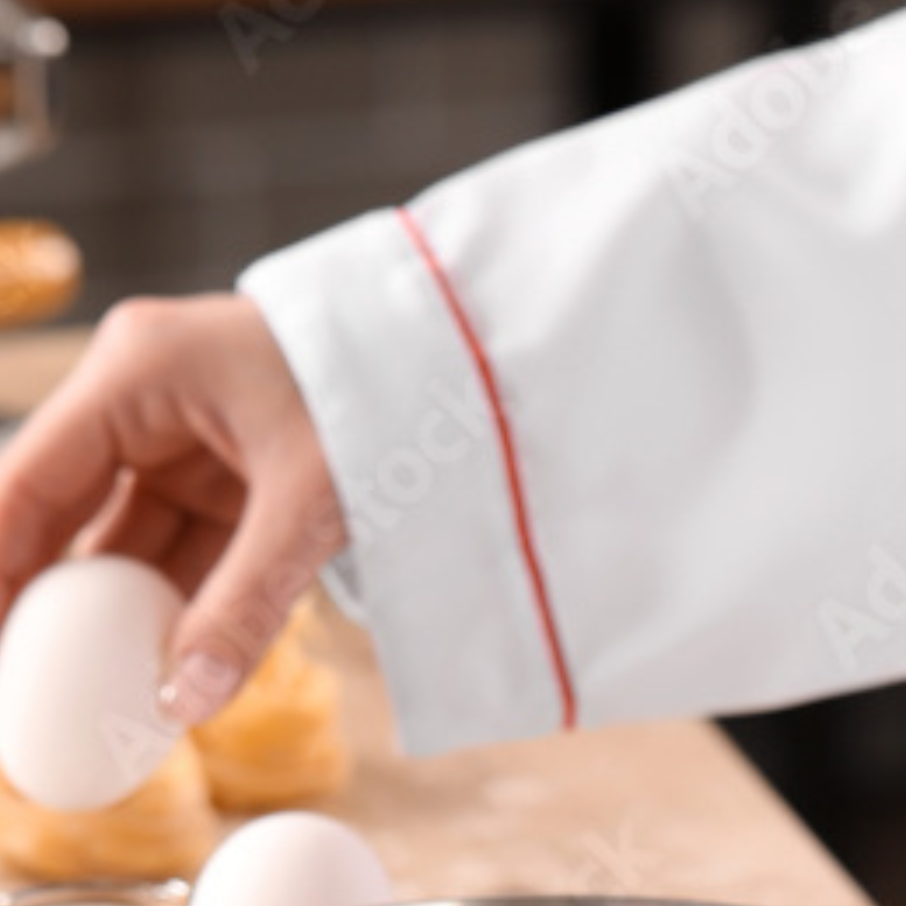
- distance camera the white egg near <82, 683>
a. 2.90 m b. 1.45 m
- b. 1.45 m
